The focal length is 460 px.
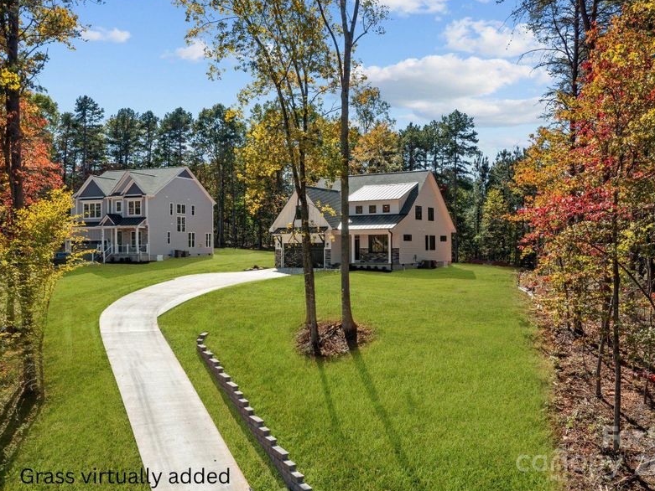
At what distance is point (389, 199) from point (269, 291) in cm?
1383

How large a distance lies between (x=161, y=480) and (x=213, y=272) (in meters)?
22.5

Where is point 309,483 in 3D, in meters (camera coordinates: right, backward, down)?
(-0.29, -7.65, 3.96)

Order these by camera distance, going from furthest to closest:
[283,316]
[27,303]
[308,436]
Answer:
[283,316], [27,303], [308,436]

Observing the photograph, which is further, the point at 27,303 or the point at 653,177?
the point at 27,303

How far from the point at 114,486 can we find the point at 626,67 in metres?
11.4

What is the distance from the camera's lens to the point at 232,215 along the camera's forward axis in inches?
2268

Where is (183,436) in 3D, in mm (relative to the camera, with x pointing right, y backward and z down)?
(-2851, -9215, 3784)

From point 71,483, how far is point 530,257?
133ft

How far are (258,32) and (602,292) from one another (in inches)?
431

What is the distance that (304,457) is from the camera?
8.33 m

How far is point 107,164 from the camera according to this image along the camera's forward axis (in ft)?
205

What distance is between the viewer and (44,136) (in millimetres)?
33043

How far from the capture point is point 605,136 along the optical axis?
797 cm

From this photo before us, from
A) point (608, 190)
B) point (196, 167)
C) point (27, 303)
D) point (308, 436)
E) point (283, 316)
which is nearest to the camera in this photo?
point (608, 190)

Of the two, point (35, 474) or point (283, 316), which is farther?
point (283, 316)

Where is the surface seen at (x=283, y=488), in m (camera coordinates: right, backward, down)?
(-0.74, -7.73, 4.07)

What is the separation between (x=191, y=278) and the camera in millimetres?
26218

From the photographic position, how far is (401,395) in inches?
384

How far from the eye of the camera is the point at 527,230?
44.7 m

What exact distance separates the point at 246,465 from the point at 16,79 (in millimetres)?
9035

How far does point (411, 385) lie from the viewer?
1010 centimetres

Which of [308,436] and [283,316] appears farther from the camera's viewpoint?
[283,316]
